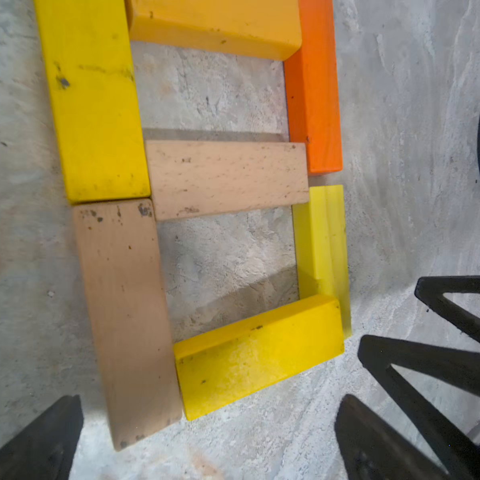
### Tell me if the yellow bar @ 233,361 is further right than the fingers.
yes

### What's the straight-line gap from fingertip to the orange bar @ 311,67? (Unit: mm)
162 millimeters

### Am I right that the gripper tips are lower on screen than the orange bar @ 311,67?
yes

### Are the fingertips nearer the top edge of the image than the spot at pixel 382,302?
no

